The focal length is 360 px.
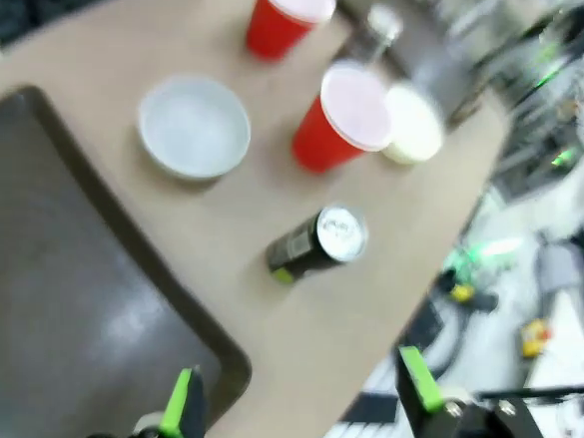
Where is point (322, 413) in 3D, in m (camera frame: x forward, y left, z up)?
(0.374, -0.038, -0.223)

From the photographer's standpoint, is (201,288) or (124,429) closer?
(124,429)

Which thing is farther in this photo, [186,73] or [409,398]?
[186,73]

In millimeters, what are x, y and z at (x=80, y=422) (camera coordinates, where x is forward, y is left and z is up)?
(249, 189, -183)

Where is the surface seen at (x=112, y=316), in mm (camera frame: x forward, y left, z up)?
(295, 164, -89)

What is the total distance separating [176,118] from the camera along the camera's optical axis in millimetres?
353

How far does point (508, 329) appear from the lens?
86.1 cm

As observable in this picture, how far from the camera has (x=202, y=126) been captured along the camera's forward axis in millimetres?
372

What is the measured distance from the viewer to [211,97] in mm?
379

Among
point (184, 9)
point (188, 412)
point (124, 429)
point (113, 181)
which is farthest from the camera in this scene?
point (184, 9)

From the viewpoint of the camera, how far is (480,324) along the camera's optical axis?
2.626 ft

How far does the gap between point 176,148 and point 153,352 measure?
20.3cm

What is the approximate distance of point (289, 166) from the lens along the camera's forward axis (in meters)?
0.427

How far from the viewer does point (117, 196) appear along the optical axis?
0.328 metres

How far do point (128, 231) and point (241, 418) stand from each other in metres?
0.218

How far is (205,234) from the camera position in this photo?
364mm

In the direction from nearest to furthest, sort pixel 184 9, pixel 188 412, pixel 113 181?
pixel 188 412
pixel 113 181
pixel 184 9

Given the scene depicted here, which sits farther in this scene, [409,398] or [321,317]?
[321,317]

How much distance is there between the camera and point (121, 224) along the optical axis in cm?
31.1

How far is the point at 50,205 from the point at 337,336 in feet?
1.124

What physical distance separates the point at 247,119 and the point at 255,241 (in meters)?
0.134

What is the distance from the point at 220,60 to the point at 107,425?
41.9cm

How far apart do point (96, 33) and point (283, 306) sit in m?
0.385
